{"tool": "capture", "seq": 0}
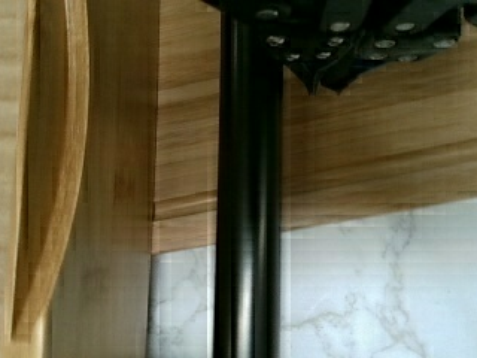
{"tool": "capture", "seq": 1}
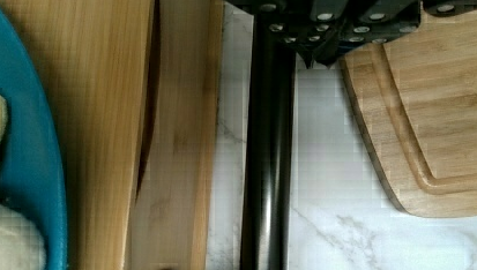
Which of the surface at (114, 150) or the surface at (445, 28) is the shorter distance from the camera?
The surface at (114, 150).
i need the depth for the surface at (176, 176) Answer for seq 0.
About 220 mm.
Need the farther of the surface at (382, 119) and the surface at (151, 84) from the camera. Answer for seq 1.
The surface at (382, 119).
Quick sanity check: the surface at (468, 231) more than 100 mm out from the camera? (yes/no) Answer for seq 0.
Yes.
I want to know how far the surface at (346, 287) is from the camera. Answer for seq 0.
About 217 mm.
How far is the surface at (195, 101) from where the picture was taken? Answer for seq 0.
About 222 mm.
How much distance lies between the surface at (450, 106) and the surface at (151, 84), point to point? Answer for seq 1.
About 174 mm.
